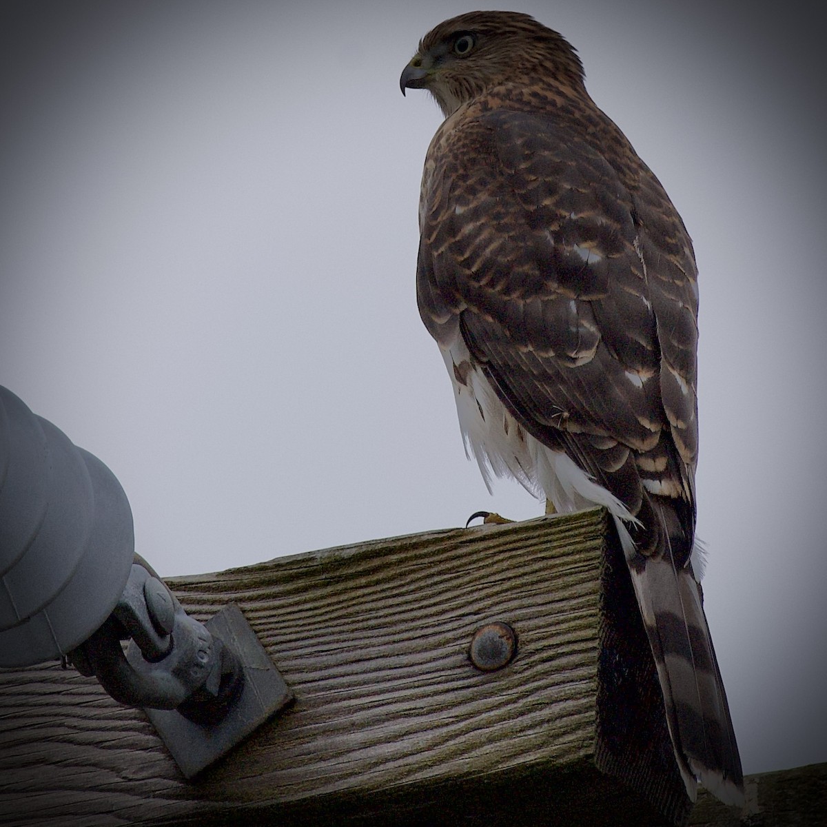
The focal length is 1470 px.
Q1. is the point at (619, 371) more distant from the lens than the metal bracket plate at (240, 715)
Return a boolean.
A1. true

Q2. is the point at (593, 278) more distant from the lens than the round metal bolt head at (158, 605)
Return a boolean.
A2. true

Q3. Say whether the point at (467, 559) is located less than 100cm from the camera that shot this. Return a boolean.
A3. true

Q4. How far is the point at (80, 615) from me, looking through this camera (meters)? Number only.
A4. 0.610

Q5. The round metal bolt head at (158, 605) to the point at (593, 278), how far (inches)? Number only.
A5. 19.9

